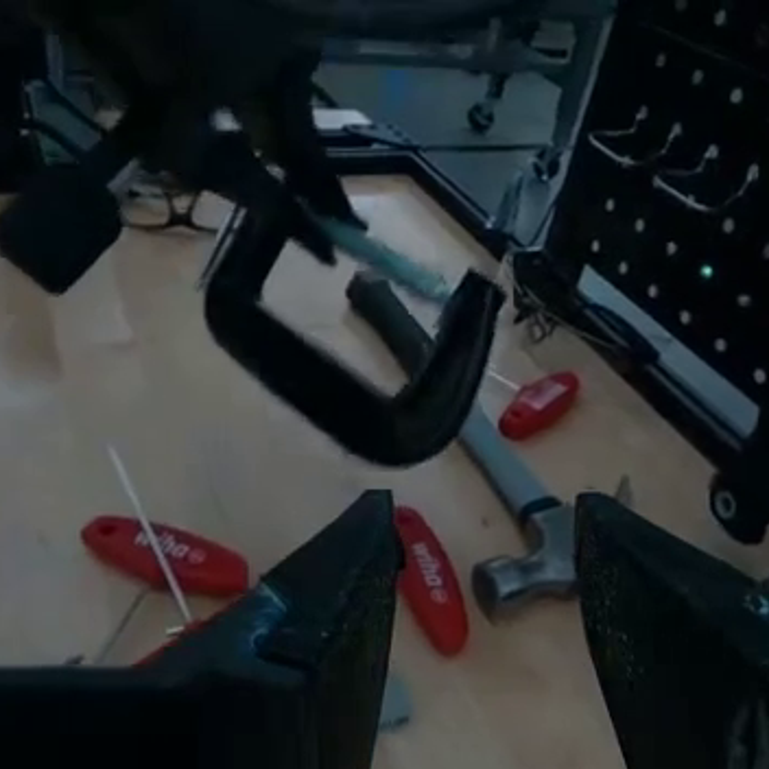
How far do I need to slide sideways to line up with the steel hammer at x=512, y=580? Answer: 3.3 centimeters right
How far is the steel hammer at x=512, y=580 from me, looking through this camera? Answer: ~32.0 centimeters
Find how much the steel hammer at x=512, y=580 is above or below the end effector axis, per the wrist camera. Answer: 13.4 centimeters down
